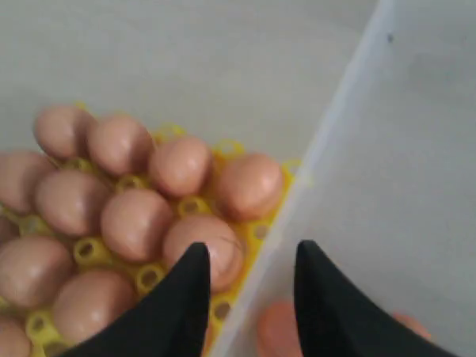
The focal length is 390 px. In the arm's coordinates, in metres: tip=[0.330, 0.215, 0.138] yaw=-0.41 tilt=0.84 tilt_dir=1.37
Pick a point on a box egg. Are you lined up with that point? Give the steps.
Box egg: pixel (277, 340)
Going straight down, the gripper lands at: (289, 308)
Offset right in the image ~ -0.006 m
Offset up in the image ~ -0.017 m
Image right, in the arm's axes = (cos(yaw), sin(yaw)) = (cos(-0.41), sin(-0.41)) = (0.917, -0.399)
Image up, in the arm's axes = (-sin(yaw), cos(yaw)) = (0.399, 0.917)
Move = offset right * image right + offset up * image up = -0.006 * (0.917, -0.399) + (-0.017) * (0.399, 0.917) = (-0.012, -0.013) m
Target = tip + move = (0.330, 0.215) + (-0.012, -0.013) = (0.318, 0.202) m
Length of the move = sqrt((-0.012)**2 + (-0.013)**2) = 0.018 m
Lined up (within 0.02 m)? 0.018 < 0.02, so yes
